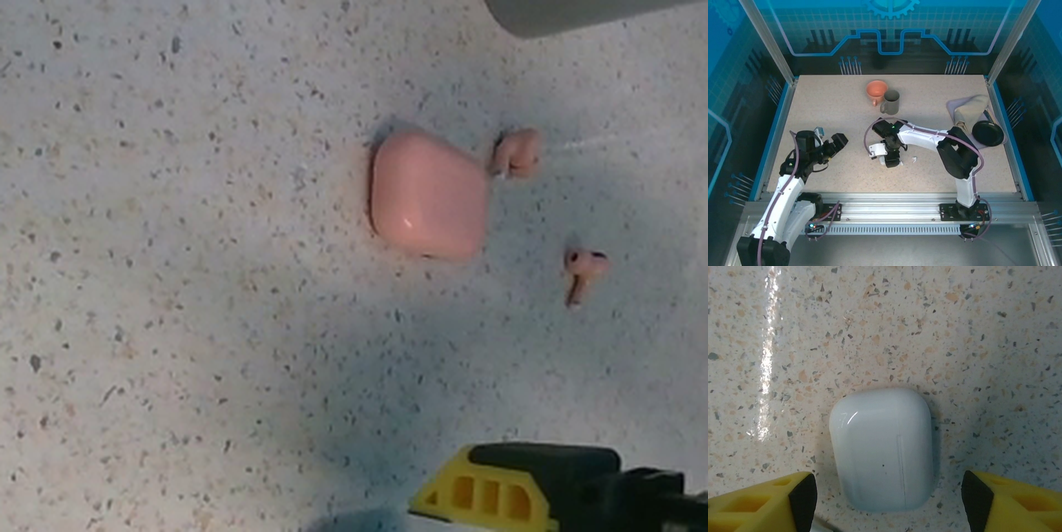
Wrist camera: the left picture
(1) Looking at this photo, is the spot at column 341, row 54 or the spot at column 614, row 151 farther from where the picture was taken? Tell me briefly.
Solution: The spot at column 614, row 151 lies farther out.
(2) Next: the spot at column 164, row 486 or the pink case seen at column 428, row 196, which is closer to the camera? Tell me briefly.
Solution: The spot at column 164, row 486 is in front.
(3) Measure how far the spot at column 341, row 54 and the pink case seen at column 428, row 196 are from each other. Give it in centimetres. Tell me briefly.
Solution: It comes to 6.1 centimeters.
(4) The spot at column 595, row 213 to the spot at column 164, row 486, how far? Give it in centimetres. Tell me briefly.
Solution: Around 30.6 centimeters, point to point.
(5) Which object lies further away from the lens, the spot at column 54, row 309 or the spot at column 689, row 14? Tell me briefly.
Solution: The spot at column 689, row 14, I'd say.
